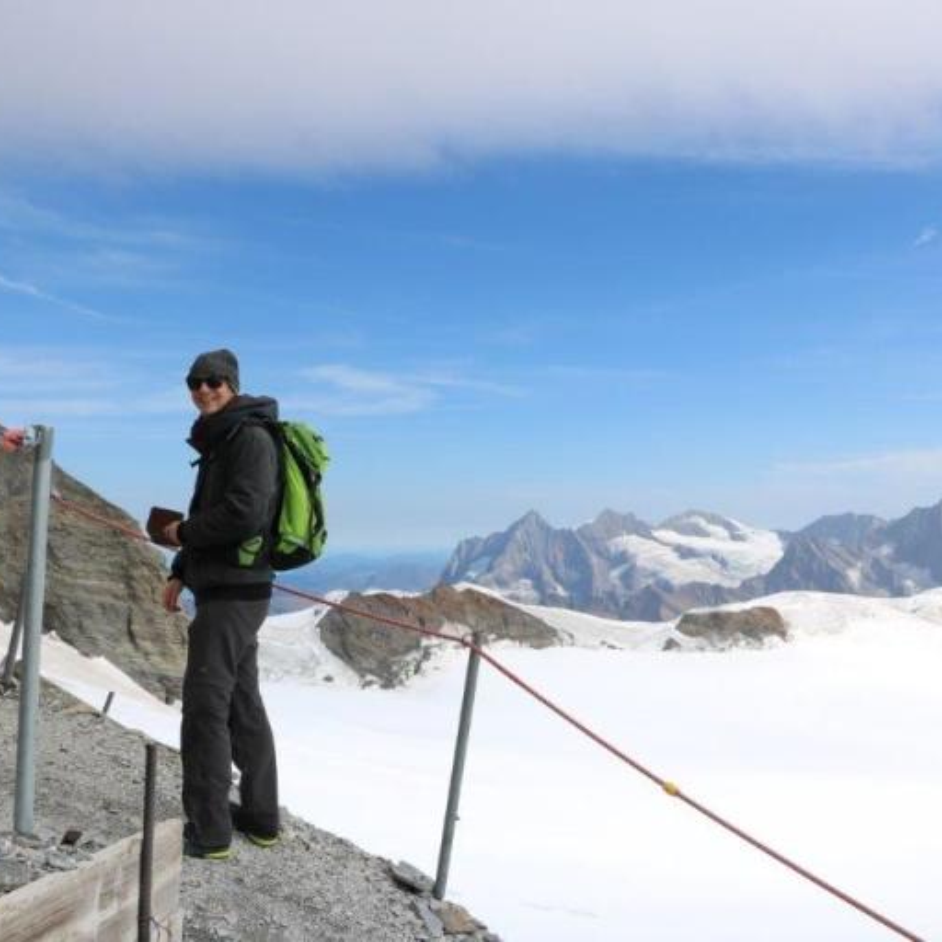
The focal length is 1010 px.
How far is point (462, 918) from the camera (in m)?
5.676
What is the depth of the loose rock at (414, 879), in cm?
604.5
